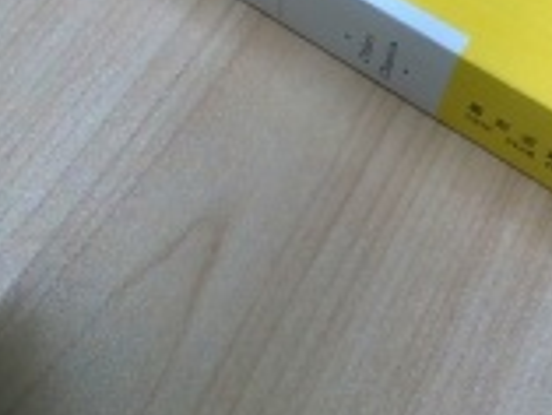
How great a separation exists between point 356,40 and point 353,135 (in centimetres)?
1.3

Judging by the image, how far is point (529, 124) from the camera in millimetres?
100

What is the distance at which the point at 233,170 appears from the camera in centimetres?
10.8

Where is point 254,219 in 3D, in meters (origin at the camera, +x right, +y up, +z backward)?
(-0.003, -0.002, -0.105)

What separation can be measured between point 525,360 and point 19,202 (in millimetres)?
71

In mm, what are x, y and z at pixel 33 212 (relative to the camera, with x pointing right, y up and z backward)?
(-33, -1, -105)

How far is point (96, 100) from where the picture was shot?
0.371ft

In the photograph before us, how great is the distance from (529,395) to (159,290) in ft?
0.162

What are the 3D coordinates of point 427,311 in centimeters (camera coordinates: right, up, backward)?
(2.0, -1.4, -10.0)

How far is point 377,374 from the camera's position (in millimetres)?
96

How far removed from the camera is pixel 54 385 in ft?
0.311

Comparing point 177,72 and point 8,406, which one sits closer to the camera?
point 8,406

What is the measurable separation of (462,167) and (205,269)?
3.9cm

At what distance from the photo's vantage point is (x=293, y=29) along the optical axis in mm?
118

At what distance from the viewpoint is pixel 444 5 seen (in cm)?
10.1

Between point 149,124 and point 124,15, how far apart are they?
0.020 metres

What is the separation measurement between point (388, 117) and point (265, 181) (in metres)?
0.021

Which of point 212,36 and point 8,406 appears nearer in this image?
point 8,406

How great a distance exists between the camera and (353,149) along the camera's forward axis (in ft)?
0.361

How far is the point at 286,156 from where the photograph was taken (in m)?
0.110
